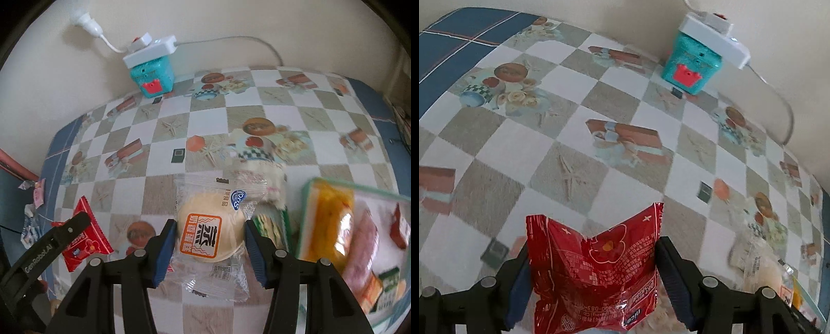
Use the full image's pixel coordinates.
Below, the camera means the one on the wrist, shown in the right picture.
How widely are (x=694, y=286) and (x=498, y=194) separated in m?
0.18

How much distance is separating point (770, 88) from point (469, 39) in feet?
1.91

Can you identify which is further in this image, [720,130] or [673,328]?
[720,130]

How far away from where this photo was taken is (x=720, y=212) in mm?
256

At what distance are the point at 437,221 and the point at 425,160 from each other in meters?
0.08

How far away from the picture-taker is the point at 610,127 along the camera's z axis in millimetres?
259

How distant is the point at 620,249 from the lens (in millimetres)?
96

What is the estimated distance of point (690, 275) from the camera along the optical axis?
7.5 centimetres

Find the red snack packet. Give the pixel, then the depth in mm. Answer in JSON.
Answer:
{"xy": [594, 270], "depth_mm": 87}

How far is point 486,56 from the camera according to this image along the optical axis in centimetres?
25.6

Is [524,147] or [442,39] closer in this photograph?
[524,147]

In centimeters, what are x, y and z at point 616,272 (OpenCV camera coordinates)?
(-0.2, 4.7, 8.8)

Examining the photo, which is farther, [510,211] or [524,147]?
[524,147]

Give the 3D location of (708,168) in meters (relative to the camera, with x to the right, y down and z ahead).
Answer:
(0.117, 0.000, 0.283)

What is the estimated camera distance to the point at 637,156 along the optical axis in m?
0.25

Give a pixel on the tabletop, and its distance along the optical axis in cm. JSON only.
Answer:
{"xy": [535, 141], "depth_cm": 21.7}

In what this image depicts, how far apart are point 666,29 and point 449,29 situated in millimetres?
443

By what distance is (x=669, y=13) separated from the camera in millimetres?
304

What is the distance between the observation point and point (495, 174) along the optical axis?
0.19 metres
